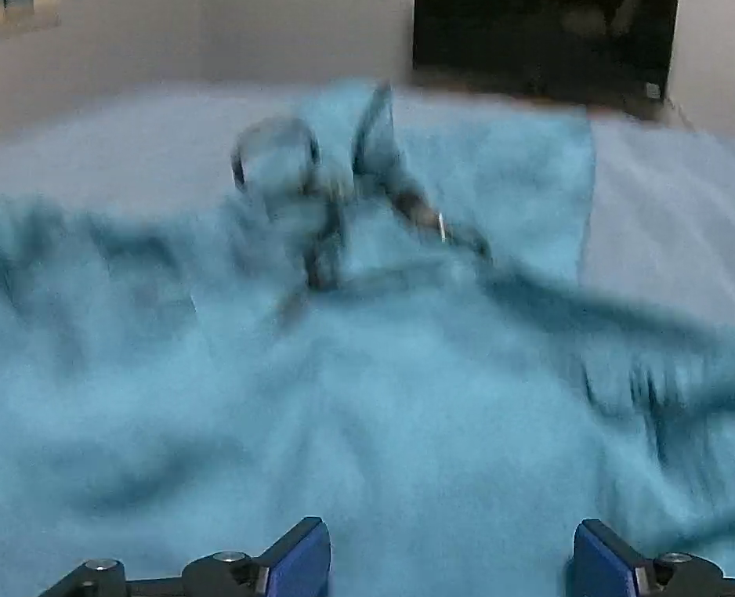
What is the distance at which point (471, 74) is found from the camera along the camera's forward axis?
1589mm

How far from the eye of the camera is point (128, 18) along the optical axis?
6.665 ft

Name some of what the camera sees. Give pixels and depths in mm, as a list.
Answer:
- dark screen (547,13): 1362 mm

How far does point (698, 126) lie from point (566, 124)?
119.4 centimetres

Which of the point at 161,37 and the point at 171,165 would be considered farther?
the point at 161,37

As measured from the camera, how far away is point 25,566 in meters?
0.159

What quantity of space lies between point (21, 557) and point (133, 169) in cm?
37.1

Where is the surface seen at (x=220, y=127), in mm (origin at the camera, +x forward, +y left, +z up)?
(567, 151, 175)

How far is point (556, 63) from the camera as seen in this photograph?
140.8 centimetres

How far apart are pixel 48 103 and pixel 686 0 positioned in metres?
2.081

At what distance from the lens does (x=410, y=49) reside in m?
1.758

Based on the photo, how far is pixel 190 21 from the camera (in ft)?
7.382

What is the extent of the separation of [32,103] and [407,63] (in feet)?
4.394

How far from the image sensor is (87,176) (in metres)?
0.462

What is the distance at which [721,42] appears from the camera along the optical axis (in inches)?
49.21

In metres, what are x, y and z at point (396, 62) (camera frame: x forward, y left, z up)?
(1.797, -0.069, 0.766)
